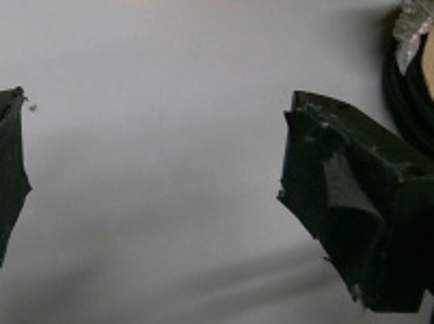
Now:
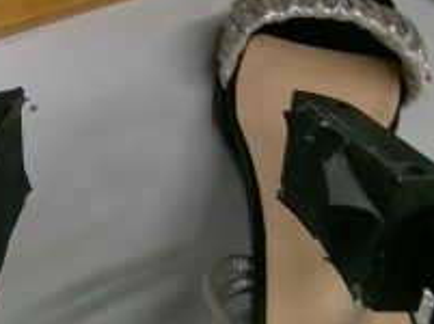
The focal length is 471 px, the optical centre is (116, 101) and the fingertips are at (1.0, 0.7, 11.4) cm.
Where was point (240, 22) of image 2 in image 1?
out of view
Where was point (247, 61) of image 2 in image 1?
[431, 47]
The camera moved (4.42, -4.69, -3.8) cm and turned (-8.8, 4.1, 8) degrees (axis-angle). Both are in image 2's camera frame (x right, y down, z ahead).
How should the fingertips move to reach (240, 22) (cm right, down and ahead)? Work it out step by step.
In image 1: out of view, so can't triangulate
Depth by eye ~ 22.0 cm
Right of the camera = (x - centre x) * depth / focal length = (240 - 116) * 22.0 / 471 = 5.8 cm
Down from the camera = (y - centre y) * depth / focal length = (22 - 101) * 22.0 / 471 = -3.7 cm
Offset = (right, down, depth) - fingertips = (5.8, -3.7, 22.0) - (1.0, 0.7, 11.4) = (4.8, -4.4, 10.6) cm
Would the fingertips close on that exact spot? no
